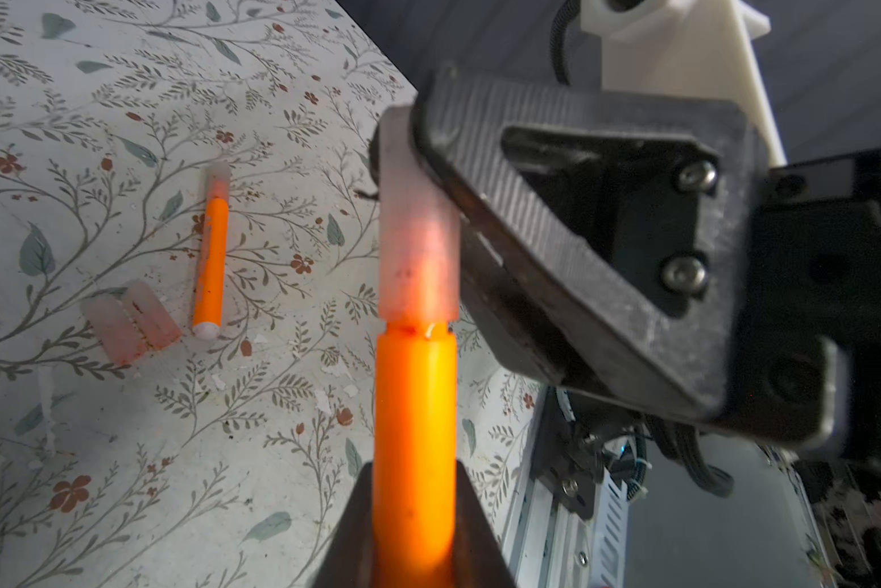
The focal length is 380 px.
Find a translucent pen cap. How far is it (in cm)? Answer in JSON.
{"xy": [418, 214], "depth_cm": 6.9}
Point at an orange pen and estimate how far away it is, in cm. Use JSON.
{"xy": [213, 245], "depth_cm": 26.2}
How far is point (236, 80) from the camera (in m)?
0.372
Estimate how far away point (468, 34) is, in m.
0.578
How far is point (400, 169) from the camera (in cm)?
7.0
